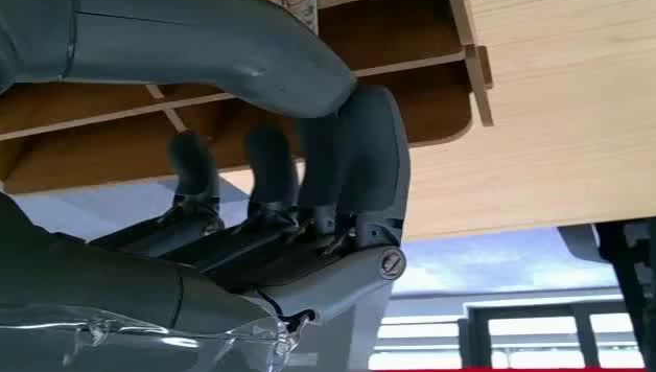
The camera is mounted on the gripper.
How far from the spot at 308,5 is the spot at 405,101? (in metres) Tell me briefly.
0.073 meters or so.
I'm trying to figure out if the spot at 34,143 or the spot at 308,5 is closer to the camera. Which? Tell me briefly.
That would be the spot at 308,5.
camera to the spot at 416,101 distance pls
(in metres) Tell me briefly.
It's 0.217 meters away.
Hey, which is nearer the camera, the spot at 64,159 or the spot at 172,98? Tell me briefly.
Should be the spot at 172,98.
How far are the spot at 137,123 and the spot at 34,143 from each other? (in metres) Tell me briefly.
Straight line: 0.057 meters.
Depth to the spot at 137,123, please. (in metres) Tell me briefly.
Depth: 0.234 meters.
